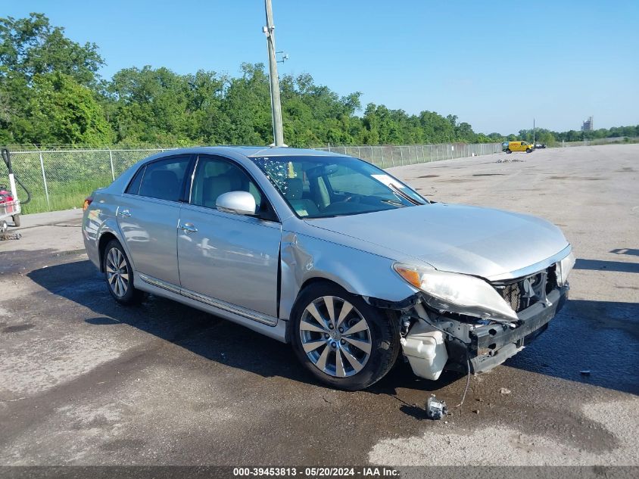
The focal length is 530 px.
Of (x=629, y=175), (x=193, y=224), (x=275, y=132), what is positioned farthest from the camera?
(x=629, y=175)

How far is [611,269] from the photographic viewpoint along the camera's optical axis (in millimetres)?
6697

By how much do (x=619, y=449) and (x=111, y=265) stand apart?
16.6 ft

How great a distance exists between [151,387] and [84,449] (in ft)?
2.67

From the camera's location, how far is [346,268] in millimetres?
3451

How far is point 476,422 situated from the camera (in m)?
3.26

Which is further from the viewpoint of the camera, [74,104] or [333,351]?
[74,104]

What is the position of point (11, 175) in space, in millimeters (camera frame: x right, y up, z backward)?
(-6825, 1411, -11856)

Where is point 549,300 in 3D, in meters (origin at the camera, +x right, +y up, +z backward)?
(1.58, -0.42, -3.67)

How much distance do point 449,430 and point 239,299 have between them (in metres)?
1.87

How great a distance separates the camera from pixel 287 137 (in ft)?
155

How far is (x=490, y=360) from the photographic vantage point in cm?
329

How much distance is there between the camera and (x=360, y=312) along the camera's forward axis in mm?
3433

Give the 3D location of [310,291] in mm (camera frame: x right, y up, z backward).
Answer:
(-60, -359, -3672)

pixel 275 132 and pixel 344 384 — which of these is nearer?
pixel 344 384

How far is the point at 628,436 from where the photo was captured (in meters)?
3.05

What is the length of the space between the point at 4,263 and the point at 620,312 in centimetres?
874

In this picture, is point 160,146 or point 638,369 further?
point 160,146

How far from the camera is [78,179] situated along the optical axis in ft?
66.5

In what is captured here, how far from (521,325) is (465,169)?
32501mm

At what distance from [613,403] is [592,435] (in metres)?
0.47

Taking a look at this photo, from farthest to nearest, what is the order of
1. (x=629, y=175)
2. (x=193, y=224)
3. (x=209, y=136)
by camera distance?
1. (x=209, y=136)
2. (x=629, y=175)
3. (x=193, y=224)

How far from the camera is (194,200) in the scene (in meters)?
4.78
